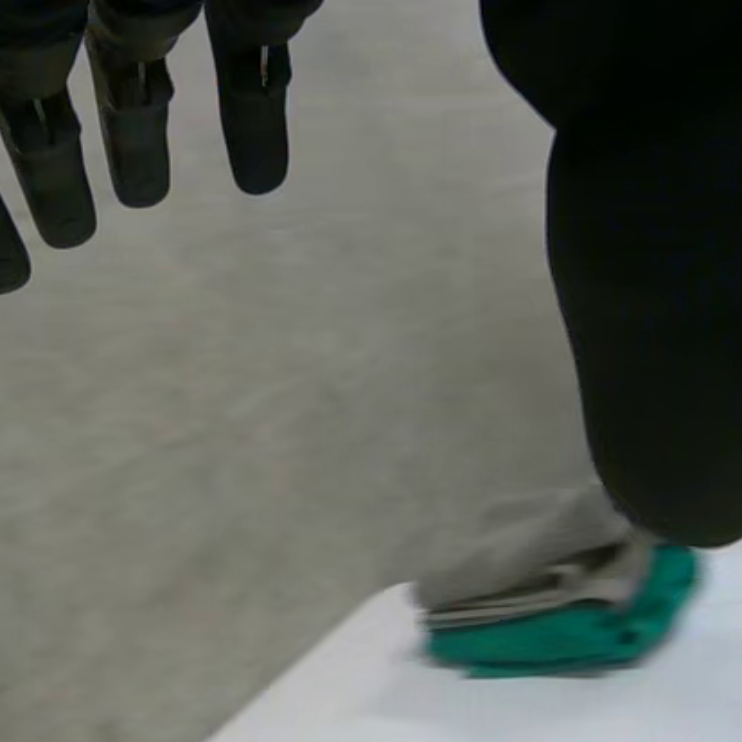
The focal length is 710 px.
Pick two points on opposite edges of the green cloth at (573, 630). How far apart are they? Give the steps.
True span: about 19.6 cm
Opposite edges: (470, 669), (694, 586)
Span in pixels = sqrt((694 - 470)^2 + (669 - 586)^2) = 239 px
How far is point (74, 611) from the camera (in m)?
0.69
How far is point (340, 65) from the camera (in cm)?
122.8
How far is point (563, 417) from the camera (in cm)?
144.8
